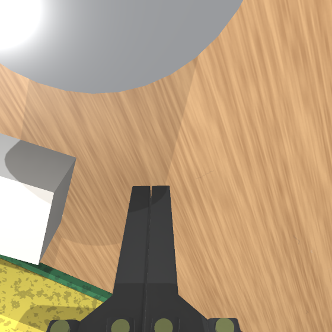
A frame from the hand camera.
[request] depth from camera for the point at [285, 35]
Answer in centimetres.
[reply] The depth of the point at [285, 35] is 11.1 centimetres.
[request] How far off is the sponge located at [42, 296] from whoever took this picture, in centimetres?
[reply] The depth of the sponge located at [42, 296] is 15.1 centimetres.
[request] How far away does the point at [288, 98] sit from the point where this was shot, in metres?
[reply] The z-distance from the camera to the point at [288, 98] is 0.121 metres.
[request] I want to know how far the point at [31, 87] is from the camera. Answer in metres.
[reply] The point at [31, 87] lies at roughly 0.123 metres from the camera.
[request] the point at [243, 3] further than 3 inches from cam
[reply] Yep.
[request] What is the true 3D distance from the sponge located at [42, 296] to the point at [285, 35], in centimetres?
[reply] Between the sponge located at [42, 296] and the point at [285, 35], the distance is 14.7 centimetres.
